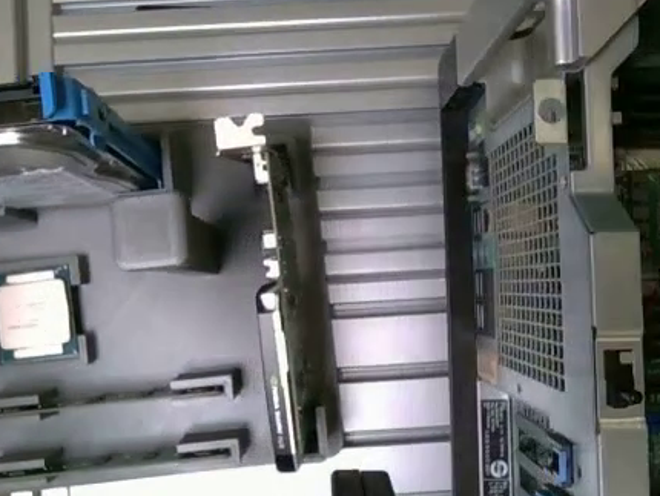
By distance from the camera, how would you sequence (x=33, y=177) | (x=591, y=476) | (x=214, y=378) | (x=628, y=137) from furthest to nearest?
(x=628, y=137) > (x=214, y=378) > (x=33, y=177) > (x=591, y=476)

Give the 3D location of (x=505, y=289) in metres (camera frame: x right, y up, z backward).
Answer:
(0.087, -0.021, -0.302)

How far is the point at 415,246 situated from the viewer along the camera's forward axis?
1.239ft

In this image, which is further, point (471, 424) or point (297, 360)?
point (471, 424)

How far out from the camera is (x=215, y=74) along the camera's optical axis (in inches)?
15.07

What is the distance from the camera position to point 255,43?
0.385 metres

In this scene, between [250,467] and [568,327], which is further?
[250,467]

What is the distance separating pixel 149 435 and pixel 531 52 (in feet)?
0.953

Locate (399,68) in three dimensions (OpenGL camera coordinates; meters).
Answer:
(0.044, 0.113, -0.385)

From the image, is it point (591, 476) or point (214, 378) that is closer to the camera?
point (591, 476)

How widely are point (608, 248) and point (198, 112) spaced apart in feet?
0.859

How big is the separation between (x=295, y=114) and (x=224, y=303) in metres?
0.126

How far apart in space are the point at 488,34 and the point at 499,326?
0.143 meters

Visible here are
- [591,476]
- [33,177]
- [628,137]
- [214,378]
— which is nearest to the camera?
[591,476]

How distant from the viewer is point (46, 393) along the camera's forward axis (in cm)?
35.3

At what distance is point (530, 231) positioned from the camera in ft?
0.872

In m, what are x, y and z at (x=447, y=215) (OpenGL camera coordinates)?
(0.070, 0.019, -0.363)

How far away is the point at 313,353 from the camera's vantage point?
354 mm

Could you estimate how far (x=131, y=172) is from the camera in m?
0.305

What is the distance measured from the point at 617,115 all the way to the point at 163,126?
0.269 metres

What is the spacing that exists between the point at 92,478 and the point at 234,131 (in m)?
0.239

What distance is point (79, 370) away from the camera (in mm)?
357

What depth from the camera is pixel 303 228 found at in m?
0.372
